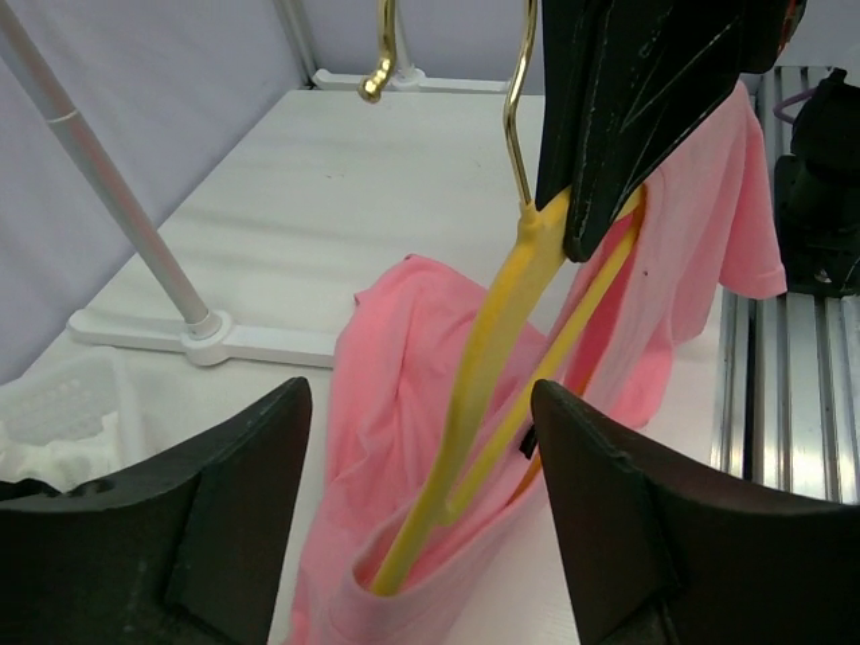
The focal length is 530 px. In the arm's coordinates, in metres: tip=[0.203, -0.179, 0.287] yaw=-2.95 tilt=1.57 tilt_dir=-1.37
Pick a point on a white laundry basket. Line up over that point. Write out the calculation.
White laundry basket: pixel (70, 415)
Going straight down, the gripper lands at: (503, 611)
Gap right in the picture: about -0.358 m
Gap up in the picture: about 0.147 m
Picture right, in the arm's axes = (cos(yaw), sin(yaw)) = (cos(-2.95), sin(-2.95)) = (-0.982, -0.190)
Picture up, in the arm's axes = (-sin(yaw), cos(yaw)) = (0.190, -0.982)
Move = gap right * picture right + gap up * picture up = -0.358 * (-0.982, -0.190) + 0.147 * (0.190, -0.982) = (0.379, -0.076) m
New position = tip + move = (0.203, -0.179) + (0.379, -0.076) = (0.582, -0.255) m
Length of the move = sqrt(0.379^2 + (-0.076)^2) = 0.387 m
Lined up to begin with (within 0.02 m)? 0.387 >= 0.02, so no
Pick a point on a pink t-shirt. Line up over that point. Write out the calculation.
Pink t-shirt: pixel (679, 262)
Going straight down, the gripper lands at: (503, 611)
Gap right in the picture: about 0.115 m
Gap up in the picture: about 0.119 m
Picture right, in the arm's axes = (cos(yaw), sin(yaw)) = (cos(-2.95), sin(-2.95)) = (-0.982, -0.190)
Picture up, in the arm's axes = (-sin(yaw), cos(yaw)) = (0.190, -0.982)
Move = gap right * picture right + gap up * picture up = 0.115 * (-0.982, -0.190) + 0.119 * (0.190, -0.982) = (-0.090, -0.139) m
New position = tip + move = (0.203, -0.179) + (-0.090, -0.139) = (0.113, -0.318) m
Length of the move = sqrt((-0.090)^2 + (-0.139)^2) = 0.166 m
Lined up to begin with (within 0.02 m)? 0.166 >= 0.02, so no
